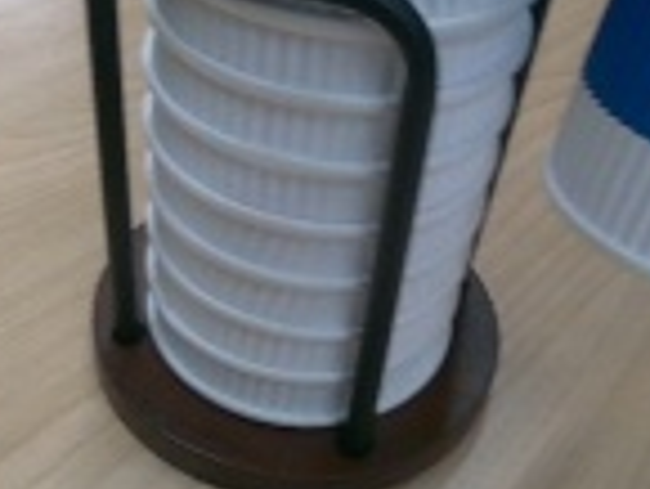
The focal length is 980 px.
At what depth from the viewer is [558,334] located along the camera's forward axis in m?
0.278

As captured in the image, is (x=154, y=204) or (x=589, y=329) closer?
(x=154, y=204)

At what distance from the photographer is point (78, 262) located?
28.0 centimetres

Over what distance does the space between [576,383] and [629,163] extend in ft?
0.347

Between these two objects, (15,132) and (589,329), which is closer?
(589,329)

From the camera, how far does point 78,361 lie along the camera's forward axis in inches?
9.93

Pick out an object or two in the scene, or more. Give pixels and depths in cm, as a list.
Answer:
- dark round holder (266, 455): 22.2 cm

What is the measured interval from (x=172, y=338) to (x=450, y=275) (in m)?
0.067

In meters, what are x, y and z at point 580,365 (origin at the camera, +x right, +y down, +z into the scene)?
(0.070, 0.033, 0.270)

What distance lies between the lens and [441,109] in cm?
17.8

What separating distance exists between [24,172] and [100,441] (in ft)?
0.358

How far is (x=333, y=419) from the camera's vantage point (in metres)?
0.225

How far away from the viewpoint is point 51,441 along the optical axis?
233mm

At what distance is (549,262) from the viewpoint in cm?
30.1

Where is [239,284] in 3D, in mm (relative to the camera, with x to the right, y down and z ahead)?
(-18, 8, 205)

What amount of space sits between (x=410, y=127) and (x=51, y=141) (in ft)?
0.615

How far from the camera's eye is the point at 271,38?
166mm
